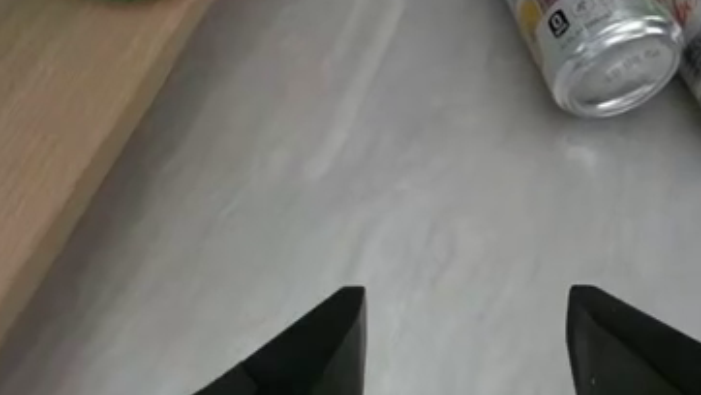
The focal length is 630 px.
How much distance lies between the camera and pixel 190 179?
0.873 feet

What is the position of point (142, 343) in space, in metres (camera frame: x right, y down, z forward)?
(-0.073, 0.052, 0.227)

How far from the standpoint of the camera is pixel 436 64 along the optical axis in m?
0.30

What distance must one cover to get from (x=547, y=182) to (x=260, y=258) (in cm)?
12.5

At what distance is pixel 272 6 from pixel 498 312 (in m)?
0.19

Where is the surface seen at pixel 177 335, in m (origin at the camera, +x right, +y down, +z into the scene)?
(-0.061, 0.049, 0.229)

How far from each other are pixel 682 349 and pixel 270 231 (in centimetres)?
19.2

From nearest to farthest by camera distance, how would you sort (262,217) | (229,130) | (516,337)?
(516,337), (262,217), (229,130)

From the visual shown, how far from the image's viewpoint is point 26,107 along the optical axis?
0.733ft

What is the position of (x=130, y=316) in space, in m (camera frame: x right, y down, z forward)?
(-0.078, 0.043, 0.233)

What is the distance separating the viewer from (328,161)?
0.890ft

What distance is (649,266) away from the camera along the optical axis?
0.24m

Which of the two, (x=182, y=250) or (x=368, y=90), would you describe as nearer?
(x=182, y=250)

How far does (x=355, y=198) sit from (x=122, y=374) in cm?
10.8

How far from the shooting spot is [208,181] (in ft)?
0.87

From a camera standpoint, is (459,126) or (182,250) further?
(459,126)

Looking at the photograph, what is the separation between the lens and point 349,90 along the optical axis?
293 mm

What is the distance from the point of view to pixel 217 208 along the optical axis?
0.848 ft

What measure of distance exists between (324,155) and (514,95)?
3.78 inches

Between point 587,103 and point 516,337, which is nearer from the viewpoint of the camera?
point 516,337

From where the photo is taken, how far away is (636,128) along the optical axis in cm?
28.3

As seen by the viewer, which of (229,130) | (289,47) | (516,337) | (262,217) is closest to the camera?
(516,337)

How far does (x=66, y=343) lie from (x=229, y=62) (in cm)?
14.2
